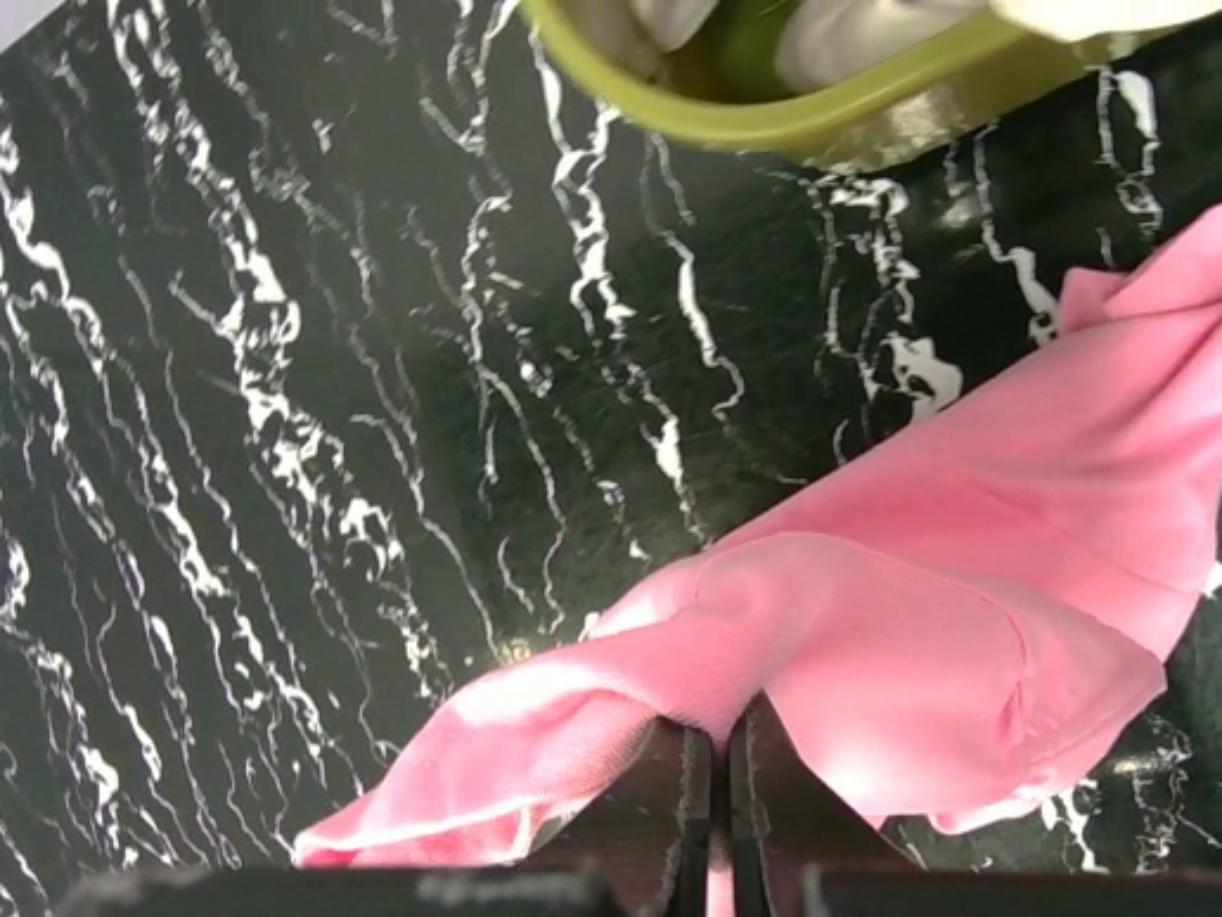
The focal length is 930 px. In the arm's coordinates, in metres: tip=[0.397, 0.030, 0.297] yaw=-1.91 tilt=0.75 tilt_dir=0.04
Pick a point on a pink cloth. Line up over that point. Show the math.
Pink cloth: at (1036, 621)
Where the gripper would land: (924, 520)
Gap right in the picture ~ 0.046 m
Gap up in the picture ~ -0.008 m
Picture right, in the arm's axes = (cos(yaw), sin(yaw)) = (cos(-1.91), sin(-1.91)) = (-0.333, -0.943)
Picture up, in the arm's axes = (-sin(yaw), cos(yaw)) = (0.943, -0.333)
Move = gap right * picture right + gap up * picture up = 0.046 * (-0.333, -0.943) + (-0.008) * (0.943, -0.333) = (-0.023, -0.041) m
Goal = tip + move = (0.397, 0.030) + (-0.023, -0.041) = (0.374, -0.011) m
Length of the move = sqrt((-0.023)**2 + (-0.041)**2) = 0.047 m
Already lined up (within 0.02 m)? 0.047 >= 0.02, so no
